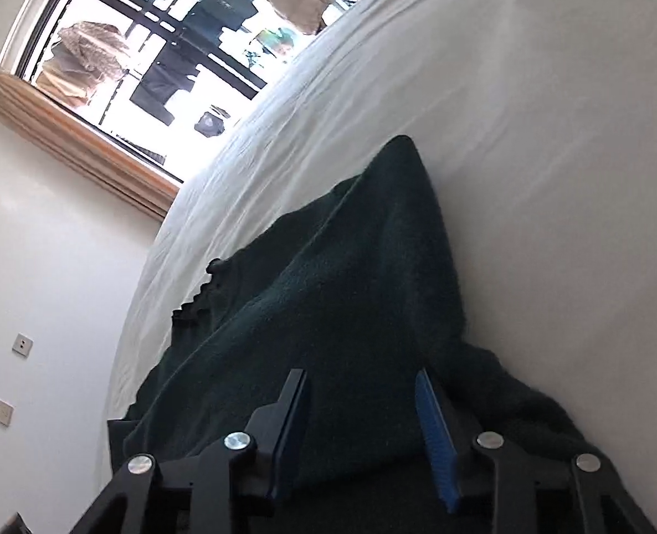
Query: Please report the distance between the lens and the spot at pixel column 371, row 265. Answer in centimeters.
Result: Around 16.2 centimetres
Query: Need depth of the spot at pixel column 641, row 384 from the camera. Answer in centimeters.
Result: Around 6.1 centimetres
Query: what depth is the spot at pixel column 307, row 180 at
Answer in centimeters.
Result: Around 31.0 centimetres
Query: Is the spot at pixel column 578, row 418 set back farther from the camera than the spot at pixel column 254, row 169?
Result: No
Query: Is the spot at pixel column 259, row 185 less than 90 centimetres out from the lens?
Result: Yes
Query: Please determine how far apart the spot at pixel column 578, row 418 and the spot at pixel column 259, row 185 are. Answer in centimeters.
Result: Around 41.8 centimetres
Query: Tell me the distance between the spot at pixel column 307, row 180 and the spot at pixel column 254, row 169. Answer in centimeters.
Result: Around 22.0 centimetres
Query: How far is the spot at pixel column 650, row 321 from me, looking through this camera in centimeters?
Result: Around 6.6 centimetres
